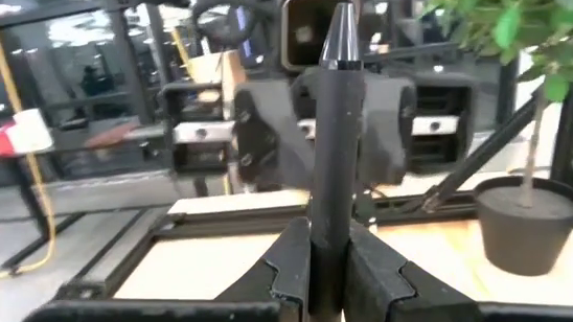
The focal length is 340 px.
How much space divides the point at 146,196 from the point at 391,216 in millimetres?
3012

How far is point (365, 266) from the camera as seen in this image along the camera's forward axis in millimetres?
70

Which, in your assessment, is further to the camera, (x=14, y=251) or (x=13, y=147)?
(x=14, y=251)

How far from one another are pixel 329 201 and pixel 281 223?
0.57 meters

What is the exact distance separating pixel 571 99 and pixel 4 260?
10.610 feet

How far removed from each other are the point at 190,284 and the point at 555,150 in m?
0.62

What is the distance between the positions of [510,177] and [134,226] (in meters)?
2.68

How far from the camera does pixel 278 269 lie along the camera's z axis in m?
0.07

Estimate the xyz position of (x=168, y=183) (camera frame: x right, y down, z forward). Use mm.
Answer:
(-1184, 229, 3424)

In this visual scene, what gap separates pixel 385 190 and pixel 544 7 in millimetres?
411

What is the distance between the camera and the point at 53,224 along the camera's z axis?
2.79 meters

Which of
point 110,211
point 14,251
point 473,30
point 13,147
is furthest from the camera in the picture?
point 110,211

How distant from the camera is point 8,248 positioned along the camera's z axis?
2597 mm

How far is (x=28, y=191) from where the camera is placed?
2.57m

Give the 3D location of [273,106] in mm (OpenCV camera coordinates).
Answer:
(-6, -27, 170)

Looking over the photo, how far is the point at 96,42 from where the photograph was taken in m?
3.33

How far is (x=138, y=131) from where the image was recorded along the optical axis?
1.02 metres

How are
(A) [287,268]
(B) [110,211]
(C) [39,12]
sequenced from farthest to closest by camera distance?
(C) [39,12], (B) [110,211], (A) [287,268]

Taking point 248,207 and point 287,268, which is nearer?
point 287,268

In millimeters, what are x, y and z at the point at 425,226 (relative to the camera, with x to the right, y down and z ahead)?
(240, 113, 577)

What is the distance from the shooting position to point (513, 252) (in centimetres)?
42.6

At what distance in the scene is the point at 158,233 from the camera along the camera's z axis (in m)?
0.67

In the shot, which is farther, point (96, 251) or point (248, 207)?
point (96, 251)
